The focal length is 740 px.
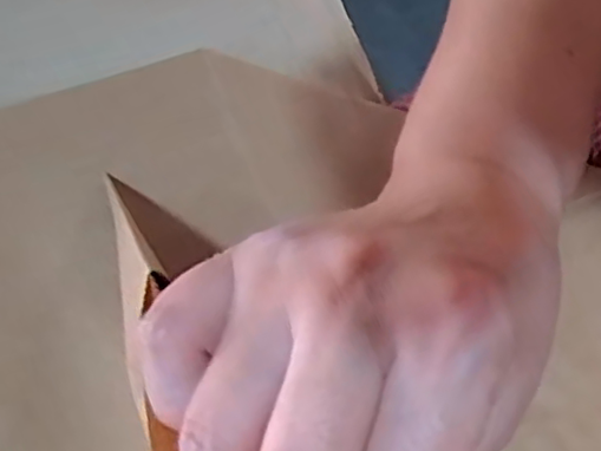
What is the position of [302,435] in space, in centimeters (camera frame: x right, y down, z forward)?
(0.1, 3.9, 14.3)

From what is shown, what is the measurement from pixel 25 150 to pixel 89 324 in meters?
0.08

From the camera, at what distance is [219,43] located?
33.2 cm

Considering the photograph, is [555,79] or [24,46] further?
[24,46]

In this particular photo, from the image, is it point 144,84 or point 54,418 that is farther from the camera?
point 144,84

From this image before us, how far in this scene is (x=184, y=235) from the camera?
0.28m

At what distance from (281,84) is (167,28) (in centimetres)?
6.2

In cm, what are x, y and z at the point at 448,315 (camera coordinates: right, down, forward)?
(2.9, 1.8, 14.3)

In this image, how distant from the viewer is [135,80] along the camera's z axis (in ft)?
1.06

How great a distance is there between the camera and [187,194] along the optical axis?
0.29 m

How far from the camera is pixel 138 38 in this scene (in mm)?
333

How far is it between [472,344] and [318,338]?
3.1 centimetres

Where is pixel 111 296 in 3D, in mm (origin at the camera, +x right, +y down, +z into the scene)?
(-67, 25, 279)

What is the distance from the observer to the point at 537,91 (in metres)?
0.21

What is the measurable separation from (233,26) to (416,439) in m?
0.24

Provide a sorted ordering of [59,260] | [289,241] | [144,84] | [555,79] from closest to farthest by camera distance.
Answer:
1. [289,241]
2. [555,79]
3. [59,260]
4. [144,84]

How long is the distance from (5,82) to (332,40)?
0.472ft

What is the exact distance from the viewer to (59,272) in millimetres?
286

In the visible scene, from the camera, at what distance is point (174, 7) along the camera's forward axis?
1.120 ft

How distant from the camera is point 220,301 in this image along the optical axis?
0.17 meters

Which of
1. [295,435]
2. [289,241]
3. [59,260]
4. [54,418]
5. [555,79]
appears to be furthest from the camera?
[59,260]

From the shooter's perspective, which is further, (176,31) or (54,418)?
(176,31)

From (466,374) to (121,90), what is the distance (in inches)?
8.92
